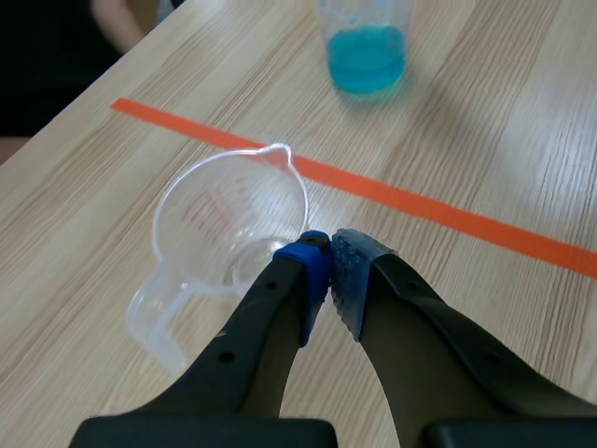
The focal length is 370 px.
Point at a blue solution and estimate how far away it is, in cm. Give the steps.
Position in the image: (366, 55)
Opposite edges: (327, 58), (405, 58)
Apparent span = 405 - 327 = 78 px
Real span ~ 7.4 cm
Distance = focal length * real span / apparent span = 370 * 7.4 / 78 = 35.1 cm
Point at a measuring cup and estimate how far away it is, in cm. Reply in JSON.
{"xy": [366, 32], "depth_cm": 31.2}
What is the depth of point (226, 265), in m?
0.291
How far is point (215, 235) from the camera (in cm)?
27.6
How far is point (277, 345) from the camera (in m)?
0.080
